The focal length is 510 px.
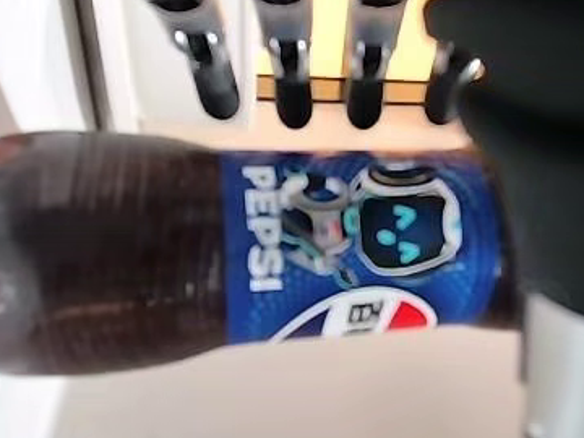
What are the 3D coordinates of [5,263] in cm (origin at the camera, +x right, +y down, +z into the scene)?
(-6.1, 1.0, 11.8)

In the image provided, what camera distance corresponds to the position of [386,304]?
5.10 inches

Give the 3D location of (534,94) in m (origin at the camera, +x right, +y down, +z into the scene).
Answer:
(0.029, -0.015, 0.061)

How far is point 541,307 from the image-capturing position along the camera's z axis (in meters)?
0.074

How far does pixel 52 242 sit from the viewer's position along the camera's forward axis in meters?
0.119

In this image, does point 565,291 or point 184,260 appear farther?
point 184,260

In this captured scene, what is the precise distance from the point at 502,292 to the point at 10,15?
0.194 m

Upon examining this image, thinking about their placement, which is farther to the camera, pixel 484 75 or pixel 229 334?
pixel 229 334

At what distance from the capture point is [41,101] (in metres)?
0.239

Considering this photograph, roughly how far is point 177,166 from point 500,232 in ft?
0.280

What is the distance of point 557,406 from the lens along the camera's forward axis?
77mm

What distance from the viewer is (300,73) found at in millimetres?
188

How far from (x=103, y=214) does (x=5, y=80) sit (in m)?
0.101

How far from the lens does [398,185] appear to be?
13.3 cm

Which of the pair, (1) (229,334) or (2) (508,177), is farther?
(1) (229,334)

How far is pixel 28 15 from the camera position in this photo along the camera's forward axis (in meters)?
0.227

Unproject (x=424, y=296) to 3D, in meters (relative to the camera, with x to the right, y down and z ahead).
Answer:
(0.035, 0.020, 0.129)

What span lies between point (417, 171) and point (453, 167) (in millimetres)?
11

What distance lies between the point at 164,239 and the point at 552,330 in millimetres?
87

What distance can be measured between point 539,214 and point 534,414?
4.0 centimetres

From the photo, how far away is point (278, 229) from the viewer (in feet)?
0.417
